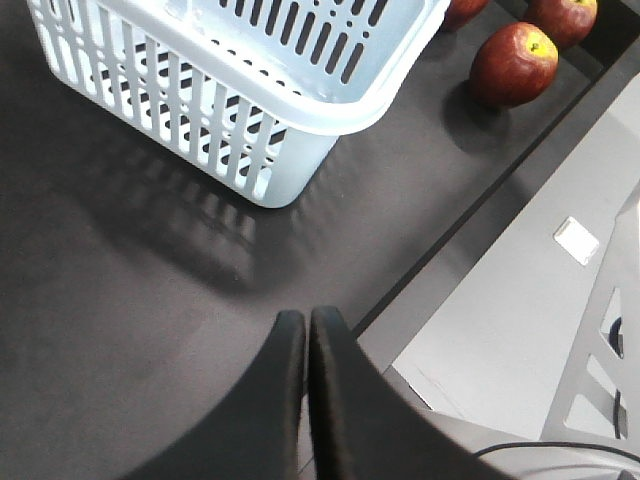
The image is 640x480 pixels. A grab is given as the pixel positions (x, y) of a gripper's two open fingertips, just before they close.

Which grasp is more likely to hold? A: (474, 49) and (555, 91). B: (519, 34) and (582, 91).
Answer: A

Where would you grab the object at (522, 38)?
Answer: [[476, 40], [552, 93]]

